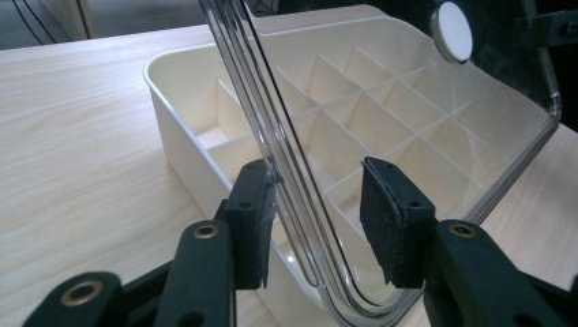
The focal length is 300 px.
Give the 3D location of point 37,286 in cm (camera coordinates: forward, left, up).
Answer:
(16.2, 13.9, -6.8)

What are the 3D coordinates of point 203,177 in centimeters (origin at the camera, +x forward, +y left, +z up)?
(16.9, 4.9, -0.8)

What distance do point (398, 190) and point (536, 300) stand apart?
36 mm

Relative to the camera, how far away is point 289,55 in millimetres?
272

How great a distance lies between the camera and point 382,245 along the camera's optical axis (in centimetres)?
8.3

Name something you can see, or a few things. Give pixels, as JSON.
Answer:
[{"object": "clear plastic lid", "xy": [409, 102]}]

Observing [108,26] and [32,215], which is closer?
[32,215]

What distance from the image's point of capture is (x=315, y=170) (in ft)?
0.850

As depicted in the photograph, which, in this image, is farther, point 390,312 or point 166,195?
point 166,195

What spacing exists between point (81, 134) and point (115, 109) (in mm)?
36

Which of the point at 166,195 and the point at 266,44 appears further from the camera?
the point at 266,44

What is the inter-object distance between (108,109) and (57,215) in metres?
0.104

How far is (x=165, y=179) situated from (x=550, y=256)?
1.099 ft

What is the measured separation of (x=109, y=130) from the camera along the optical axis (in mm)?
240

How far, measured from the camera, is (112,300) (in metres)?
0.052

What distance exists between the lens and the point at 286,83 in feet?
0.852

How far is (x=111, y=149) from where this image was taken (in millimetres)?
229

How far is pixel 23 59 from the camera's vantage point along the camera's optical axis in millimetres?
270
